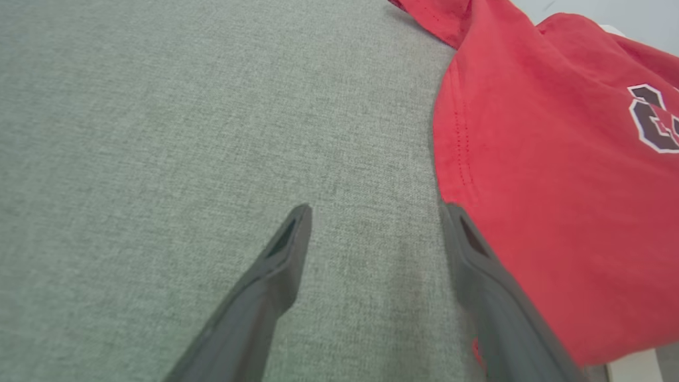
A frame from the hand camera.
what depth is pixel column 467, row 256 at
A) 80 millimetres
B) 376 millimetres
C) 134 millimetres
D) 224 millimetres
A
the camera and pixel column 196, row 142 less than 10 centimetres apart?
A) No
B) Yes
A
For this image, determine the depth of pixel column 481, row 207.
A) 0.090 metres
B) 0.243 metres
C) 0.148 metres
C
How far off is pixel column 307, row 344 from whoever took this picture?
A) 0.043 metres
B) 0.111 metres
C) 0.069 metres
B
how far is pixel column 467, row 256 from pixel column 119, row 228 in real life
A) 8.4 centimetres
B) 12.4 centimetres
B
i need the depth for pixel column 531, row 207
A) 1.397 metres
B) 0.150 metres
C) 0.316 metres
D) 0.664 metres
B
